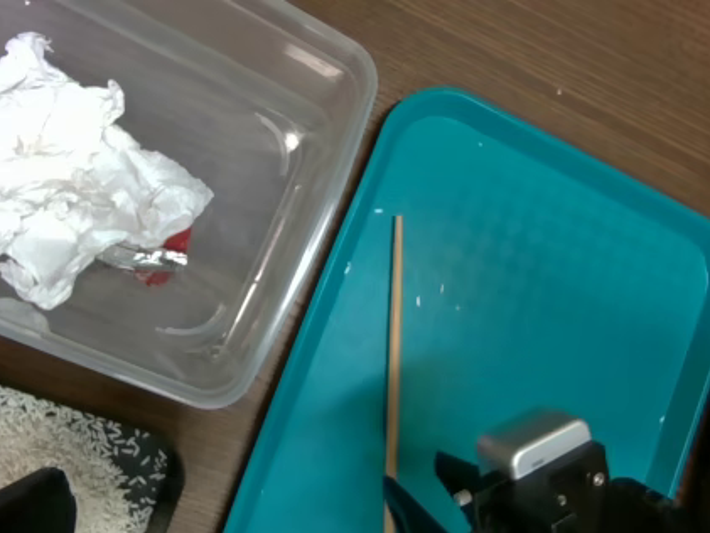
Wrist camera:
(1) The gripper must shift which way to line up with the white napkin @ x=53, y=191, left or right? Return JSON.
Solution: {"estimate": "left"}
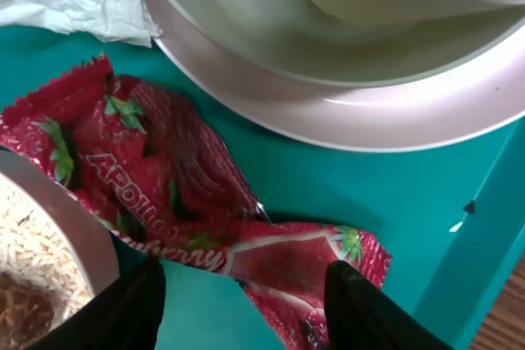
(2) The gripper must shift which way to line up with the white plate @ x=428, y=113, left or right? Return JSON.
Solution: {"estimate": "right"}
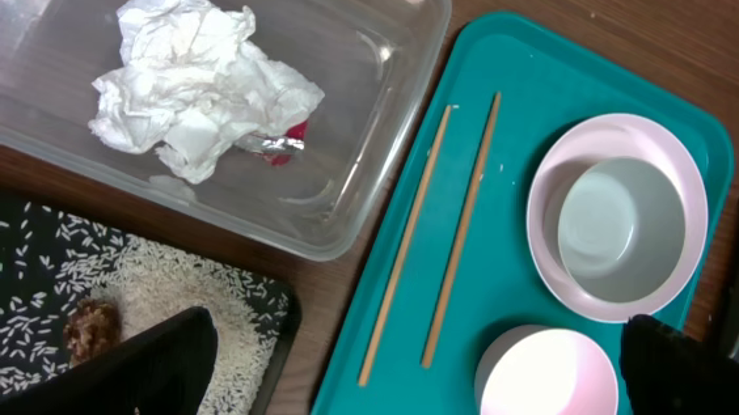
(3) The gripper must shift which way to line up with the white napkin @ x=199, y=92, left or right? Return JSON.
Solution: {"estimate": "left"}
